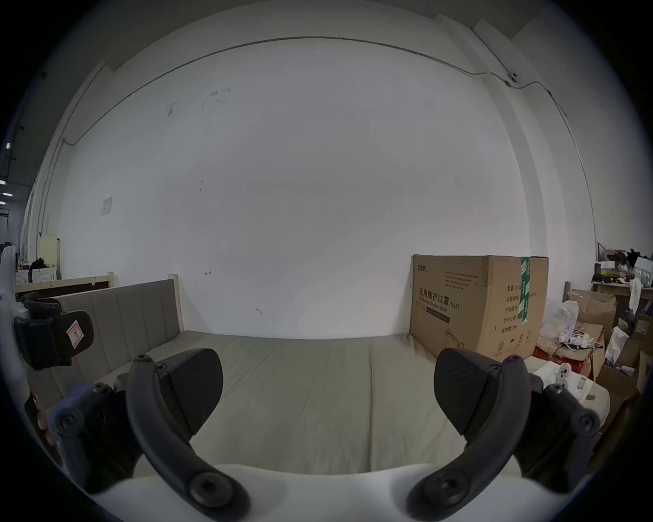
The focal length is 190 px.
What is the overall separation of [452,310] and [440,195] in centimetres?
79.4

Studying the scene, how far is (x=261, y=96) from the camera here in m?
1.03

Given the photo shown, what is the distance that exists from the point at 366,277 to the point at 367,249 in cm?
16.2

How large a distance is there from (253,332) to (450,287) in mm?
1098

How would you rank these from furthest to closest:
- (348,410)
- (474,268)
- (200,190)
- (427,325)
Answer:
1. (200,190)
2. (427,325)
3. (474,268)
4. (348,410)

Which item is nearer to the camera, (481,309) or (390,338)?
(481,309)

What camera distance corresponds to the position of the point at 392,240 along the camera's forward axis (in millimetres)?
1100

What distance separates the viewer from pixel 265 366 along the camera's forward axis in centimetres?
74.6

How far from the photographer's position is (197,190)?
1.04 m

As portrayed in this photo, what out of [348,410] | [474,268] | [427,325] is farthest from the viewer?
[427,325]

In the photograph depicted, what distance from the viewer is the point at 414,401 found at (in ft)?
1.60

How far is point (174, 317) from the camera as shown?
96.3 centimetres

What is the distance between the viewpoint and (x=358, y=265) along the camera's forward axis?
1097mm

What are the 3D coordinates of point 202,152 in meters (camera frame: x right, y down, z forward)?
(-0.866, -0.761, 1.031)

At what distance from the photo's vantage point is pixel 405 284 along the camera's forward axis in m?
1.11

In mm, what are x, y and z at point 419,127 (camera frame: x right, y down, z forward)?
(668, -962, 1069)

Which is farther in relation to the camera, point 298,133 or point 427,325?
point 298,133

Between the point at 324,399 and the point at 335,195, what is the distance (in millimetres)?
1007

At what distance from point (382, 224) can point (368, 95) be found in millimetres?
1004

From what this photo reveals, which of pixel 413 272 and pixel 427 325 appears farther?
pixel 413 272

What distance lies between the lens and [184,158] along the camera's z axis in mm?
1024

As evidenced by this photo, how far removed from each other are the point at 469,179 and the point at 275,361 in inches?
67.55

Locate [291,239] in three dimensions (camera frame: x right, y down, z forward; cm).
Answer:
(-19.5, -12.2, 107.7)
